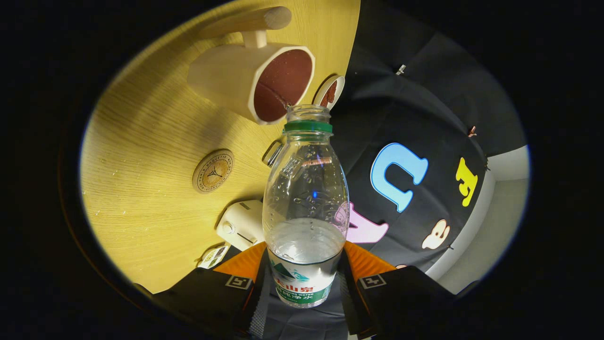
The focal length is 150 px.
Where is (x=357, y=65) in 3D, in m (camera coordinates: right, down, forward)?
(0.299, -0.746, 0.649)

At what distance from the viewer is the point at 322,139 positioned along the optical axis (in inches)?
3.68

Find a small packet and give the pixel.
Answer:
(215, 256)

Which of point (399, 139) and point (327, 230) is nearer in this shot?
point (327, 230)

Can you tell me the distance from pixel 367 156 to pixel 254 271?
0.675 meters

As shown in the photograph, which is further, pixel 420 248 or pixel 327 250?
pixel 420 248

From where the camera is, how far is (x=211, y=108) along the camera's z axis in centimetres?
17.7

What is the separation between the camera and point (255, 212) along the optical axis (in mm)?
371

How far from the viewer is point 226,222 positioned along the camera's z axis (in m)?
0.316

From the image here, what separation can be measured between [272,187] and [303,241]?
4.3 cm

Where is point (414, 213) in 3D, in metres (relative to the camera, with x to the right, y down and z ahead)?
(0.550, 0.220, 0.629)

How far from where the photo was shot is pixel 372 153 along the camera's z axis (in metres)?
0.656

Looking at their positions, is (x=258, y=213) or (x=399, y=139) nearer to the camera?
(x=258, y=213)

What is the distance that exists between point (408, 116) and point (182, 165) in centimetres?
96.4

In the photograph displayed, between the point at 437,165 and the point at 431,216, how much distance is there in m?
0.334

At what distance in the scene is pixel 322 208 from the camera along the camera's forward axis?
89 millimetres

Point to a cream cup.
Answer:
(255, 78)

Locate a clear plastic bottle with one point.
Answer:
[306,198]

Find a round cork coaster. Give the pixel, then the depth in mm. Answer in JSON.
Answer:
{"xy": [213, 171], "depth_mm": 236}

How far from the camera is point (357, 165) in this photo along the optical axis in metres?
0.653

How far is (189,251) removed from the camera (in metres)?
0.239

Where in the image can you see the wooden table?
(155, 203)
